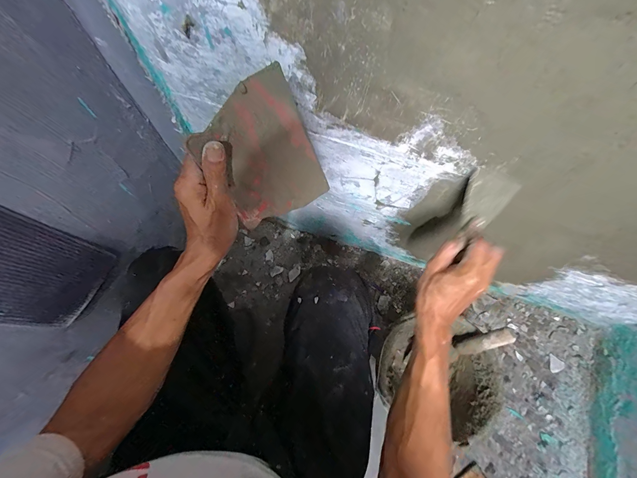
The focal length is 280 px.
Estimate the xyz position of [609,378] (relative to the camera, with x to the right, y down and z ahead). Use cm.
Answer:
(75.2, 36.1, 72.0)

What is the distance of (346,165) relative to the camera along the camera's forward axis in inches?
19.92

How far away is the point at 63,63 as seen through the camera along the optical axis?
0.355m

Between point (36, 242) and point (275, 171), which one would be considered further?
point (36, 242)

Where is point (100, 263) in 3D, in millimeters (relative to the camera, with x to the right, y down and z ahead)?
(-393, 44, 503)

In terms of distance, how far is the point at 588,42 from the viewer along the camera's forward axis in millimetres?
238

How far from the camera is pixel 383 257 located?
0.875 m

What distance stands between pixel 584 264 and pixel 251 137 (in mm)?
650

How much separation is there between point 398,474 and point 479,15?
503 mm

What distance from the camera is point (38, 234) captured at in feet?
1.312

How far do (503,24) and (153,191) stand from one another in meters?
0.605

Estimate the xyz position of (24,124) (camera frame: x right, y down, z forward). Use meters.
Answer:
(-0.364, -0.142, 0.345)

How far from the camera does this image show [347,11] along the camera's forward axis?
27.6 centimetres

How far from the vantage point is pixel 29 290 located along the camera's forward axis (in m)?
0.409

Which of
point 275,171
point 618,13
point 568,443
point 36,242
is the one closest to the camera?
point 618,13

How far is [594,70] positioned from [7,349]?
0.778 metres

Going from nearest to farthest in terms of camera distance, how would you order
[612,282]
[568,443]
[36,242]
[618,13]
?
1. [618,13]
2. [36,242]
3. [612,282]
4. [568,443]

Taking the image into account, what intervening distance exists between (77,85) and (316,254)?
63.5 cm

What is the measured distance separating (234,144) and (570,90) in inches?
13.67

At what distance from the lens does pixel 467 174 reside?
42.1cm

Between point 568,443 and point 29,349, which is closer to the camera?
point 29,349

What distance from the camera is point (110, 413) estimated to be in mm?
315

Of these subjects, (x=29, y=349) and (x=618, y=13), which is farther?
(x=29, y=349)
